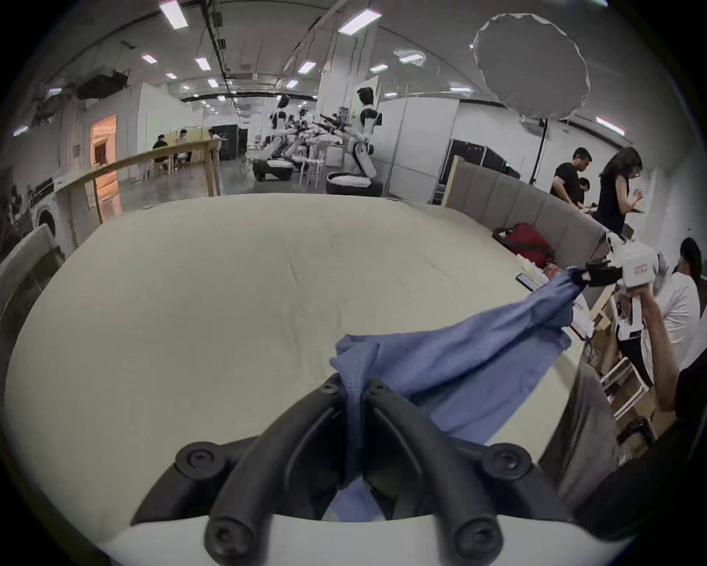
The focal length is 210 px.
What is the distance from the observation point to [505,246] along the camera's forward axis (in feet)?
2.79

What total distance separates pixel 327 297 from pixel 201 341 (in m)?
0.21

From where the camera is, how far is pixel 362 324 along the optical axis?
1.019ft

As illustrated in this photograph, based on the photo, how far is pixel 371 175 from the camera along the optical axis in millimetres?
2483

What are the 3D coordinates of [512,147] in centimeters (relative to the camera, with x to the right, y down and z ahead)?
(465.6, -397.9, 407.4)

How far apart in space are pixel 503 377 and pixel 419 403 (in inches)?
6.52

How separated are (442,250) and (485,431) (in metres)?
0.55

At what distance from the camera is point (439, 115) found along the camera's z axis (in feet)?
7.00

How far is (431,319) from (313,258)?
0.884ft

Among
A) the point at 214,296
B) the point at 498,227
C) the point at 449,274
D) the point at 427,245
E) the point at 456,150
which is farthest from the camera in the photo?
the point at 456,150

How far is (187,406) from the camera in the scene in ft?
0.51

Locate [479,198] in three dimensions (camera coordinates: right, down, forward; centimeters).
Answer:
(75.6, -51.4, 104.7)

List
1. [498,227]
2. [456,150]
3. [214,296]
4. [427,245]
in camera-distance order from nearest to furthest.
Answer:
[214,296] → [427,245] → [498,227] → [456,150]

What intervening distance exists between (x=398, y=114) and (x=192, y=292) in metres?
3.87

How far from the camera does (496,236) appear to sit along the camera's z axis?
89.9cm

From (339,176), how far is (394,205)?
1708 mm

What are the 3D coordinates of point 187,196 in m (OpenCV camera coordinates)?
(-2.541, -1.338, 2.366)

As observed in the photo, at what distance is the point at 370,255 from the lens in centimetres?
49.8

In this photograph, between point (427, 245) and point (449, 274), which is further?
point (427, 245)

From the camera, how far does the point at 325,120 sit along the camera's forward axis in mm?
1904

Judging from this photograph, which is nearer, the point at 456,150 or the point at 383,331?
the point at 383,331

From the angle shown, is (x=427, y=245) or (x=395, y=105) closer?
(x=427, y=245)

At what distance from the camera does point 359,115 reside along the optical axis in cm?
194.5
